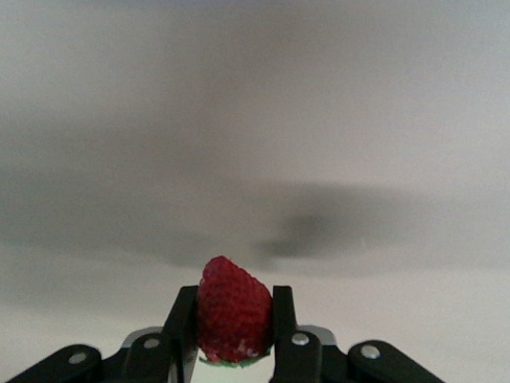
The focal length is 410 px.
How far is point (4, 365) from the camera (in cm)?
26.8
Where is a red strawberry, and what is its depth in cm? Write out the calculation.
Location: (233, 300)
Edge pixels: (234, 264), (234, 362)
Apparent size = 362 - 264 = 98 px
Real size ~ 3.2 cm
Distance = focal length * real size / apparent size = 410 * 3.2 / 98 = 13.4 cm
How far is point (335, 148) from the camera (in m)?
0.148
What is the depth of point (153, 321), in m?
0.223
